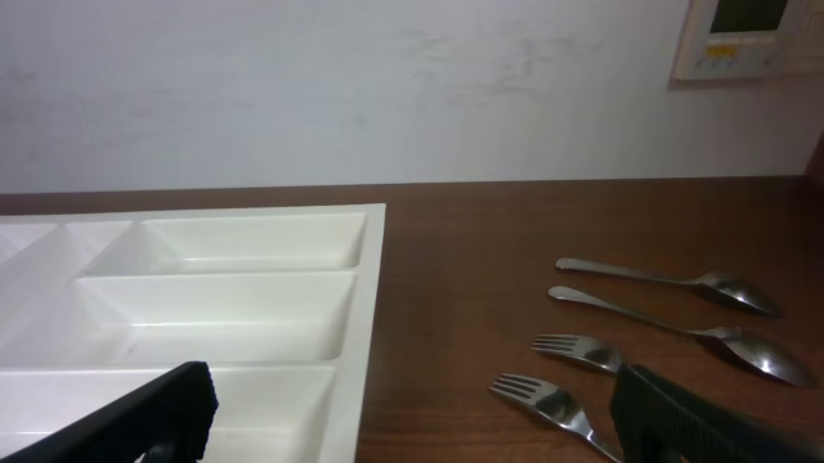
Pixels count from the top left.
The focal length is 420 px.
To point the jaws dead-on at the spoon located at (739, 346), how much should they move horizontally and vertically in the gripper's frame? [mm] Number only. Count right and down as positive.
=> [247, 137]
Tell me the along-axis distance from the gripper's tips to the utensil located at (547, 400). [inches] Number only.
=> 5.2
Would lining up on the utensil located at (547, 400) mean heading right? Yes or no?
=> yes
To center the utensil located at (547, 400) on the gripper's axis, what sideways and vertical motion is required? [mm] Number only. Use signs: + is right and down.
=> [91, 145]
